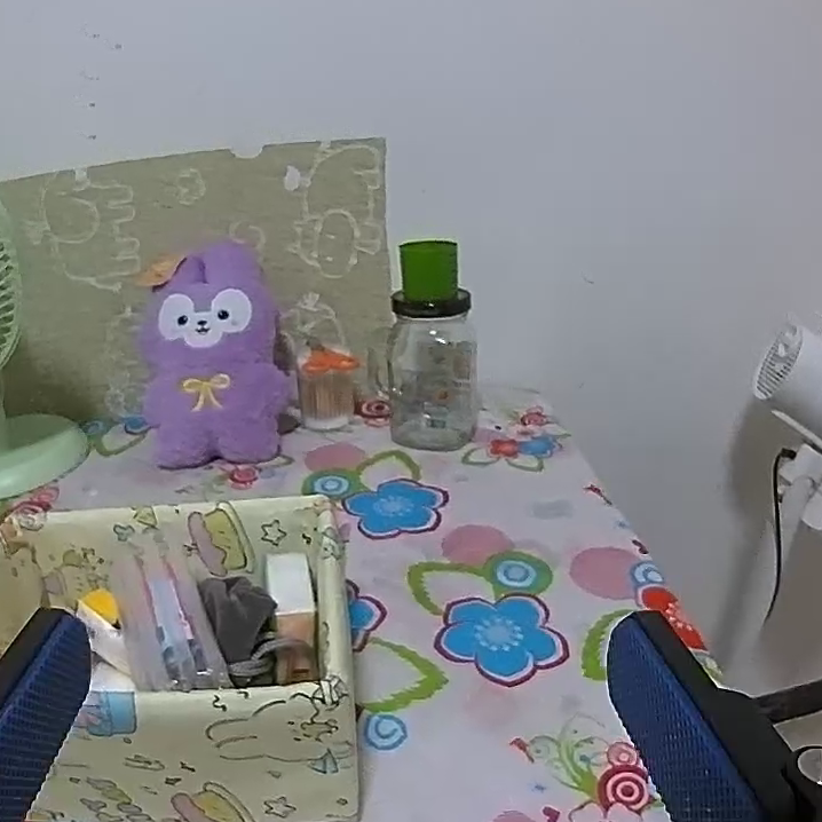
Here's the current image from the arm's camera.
> Please tell me whether the purple plush animal @ column 215, row 397 or the pale green cartoon-print fabric basket @ column 145, row 759 is farther from the camera.
The purple plush animal
> More than 5 cm wide: is that true of the purple plush animal @ column 215, row 397?
Yes
> Estimate, in the real 3D scene, the distance from the purple plush animal @ column 215, row 397 to the pale green cartoon-print fabric basket @ column 145, row 759. Roughly is fine.
41 cm
